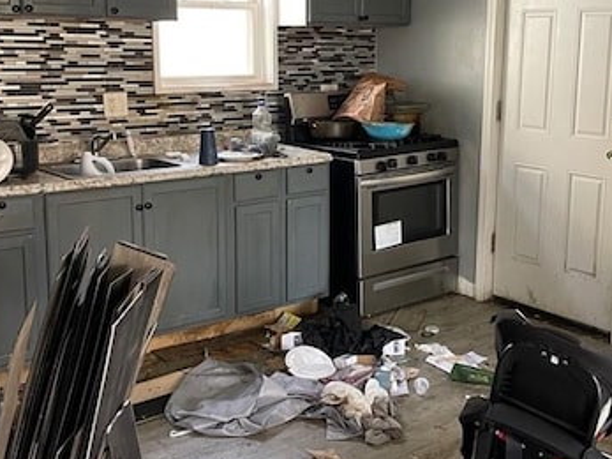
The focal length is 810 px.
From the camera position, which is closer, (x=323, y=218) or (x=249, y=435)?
(x=249, y=435)

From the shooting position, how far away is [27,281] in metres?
3.45

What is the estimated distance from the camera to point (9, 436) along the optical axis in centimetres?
232

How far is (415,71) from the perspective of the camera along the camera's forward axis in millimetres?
4889

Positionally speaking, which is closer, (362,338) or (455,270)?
(362,338)

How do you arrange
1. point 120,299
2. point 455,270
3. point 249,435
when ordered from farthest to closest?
point 455,270, point 249,435, point 120,299

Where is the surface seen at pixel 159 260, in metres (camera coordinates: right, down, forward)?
(-0.41, 0.08, 2.31)

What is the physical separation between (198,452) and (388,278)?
67.5 inches

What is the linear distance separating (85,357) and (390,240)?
7.96 ft

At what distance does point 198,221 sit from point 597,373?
2189mm

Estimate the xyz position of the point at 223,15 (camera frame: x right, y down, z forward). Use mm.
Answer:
(-464, -1202, 4503)

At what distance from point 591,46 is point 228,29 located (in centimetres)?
198

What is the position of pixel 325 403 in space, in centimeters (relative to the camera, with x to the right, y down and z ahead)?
(8, 70, 337)

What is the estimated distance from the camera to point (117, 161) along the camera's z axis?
4130mm

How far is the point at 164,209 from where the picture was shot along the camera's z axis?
3766 millimetres

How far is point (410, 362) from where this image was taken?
3.84 meters

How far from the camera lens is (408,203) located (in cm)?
445

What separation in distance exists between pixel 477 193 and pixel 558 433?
2579 millimetres

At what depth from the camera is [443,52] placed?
4666mm

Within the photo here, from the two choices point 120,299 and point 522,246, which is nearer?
point 120,299

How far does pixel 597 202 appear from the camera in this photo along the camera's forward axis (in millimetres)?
4021

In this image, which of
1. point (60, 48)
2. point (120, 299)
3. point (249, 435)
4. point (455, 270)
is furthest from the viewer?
point (455, 270)

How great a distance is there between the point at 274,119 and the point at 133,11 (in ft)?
3.91
